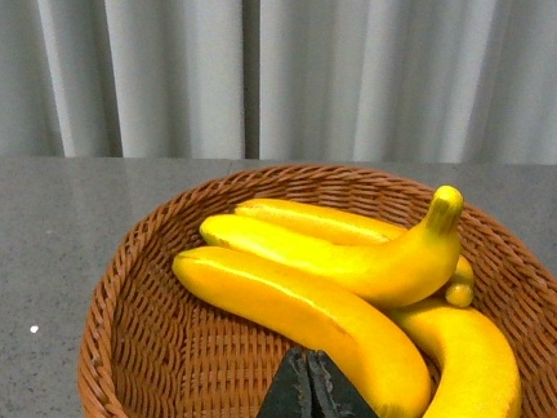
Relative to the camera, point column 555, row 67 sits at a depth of 24.9 inches.
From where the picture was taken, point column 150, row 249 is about 13.4 inches away.
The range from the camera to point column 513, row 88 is 25.6 inches.
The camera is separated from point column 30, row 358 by 12.5 inches.
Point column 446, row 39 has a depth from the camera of 24.6 inches.
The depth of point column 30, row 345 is 12.9 inches.
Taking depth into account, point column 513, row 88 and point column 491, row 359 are 18.9 inches apart.
